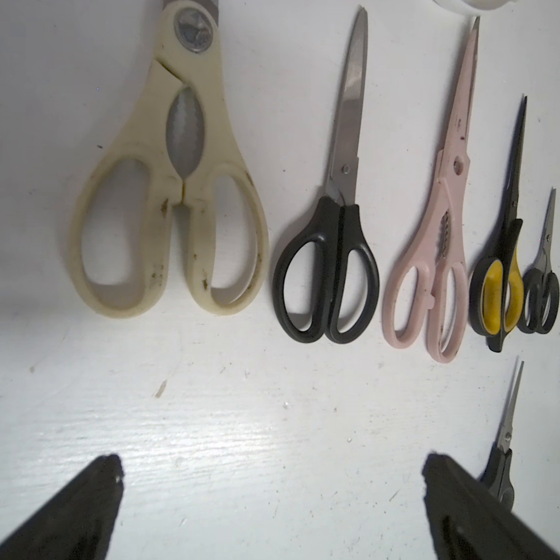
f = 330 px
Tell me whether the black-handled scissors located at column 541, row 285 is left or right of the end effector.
right
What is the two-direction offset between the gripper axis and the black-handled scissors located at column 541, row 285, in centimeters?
23.0 cm to the right, then 4.4 cm down
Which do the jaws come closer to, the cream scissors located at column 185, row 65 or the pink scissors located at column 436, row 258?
the cream scissors
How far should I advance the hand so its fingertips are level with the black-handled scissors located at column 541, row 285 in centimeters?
19.1 cm
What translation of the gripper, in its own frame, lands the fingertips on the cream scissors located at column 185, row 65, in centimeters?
3.6 cm to the left, then 10.0 cm up, then 9.4 cm forward
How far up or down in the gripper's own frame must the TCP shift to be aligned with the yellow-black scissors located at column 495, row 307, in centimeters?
4.2 cm down
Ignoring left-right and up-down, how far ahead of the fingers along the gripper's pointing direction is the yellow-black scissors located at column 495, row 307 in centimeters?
15.1 cm
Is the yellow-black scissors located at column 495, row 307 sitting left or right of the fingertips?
right
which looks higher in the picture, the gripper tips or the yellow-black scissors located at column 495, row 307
the yellow-black scissors located at column 495, row 307
